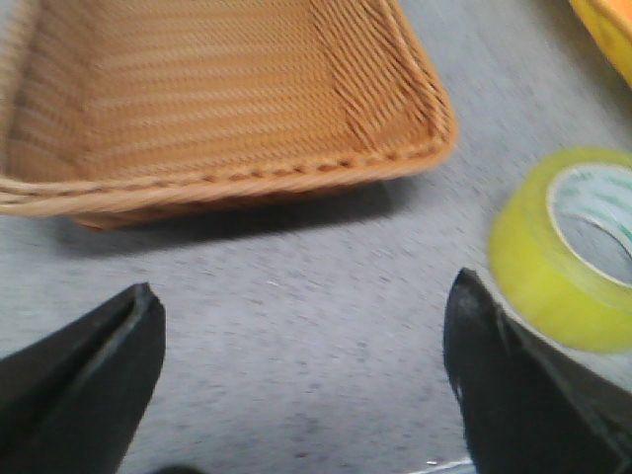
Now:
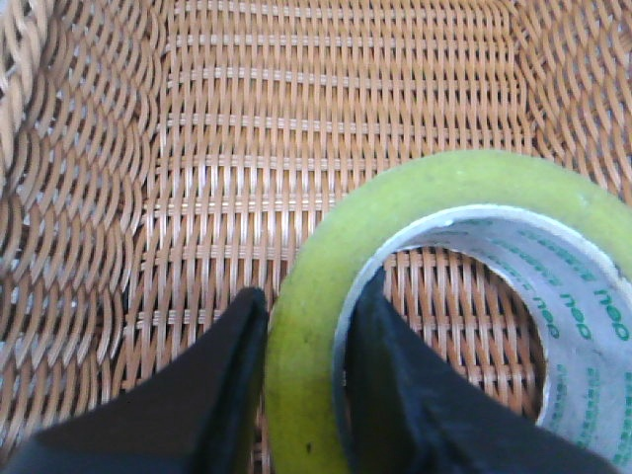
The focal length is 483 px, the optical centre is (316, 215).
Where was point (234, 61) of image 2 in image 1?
out of view
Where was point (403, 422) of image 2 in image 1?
on the gripper
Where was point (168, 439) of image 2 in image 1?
on the gripper
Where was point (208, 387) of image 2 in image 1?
on the gripper
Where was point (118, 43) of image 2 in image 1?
out of view
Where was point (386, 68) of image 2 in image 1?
out of view
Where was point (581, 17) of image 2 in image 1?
out of view
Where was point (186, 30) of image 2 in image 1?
out of view
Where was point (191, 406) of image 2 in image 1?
on the gripper
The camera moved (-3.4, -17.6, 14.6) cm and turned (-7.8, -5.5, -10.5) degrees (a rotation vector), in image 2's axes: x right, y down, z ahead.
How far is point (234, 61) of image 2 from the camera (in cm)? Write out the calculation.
In image 1: out of view, so can't triangulate
Depth by eye ≈ 22.5 cm
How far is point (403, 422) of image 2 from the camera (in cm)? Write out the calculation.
In image 1: it moves with the camera, so can't triangulate
Depth by eye ≈ 7.5 cm
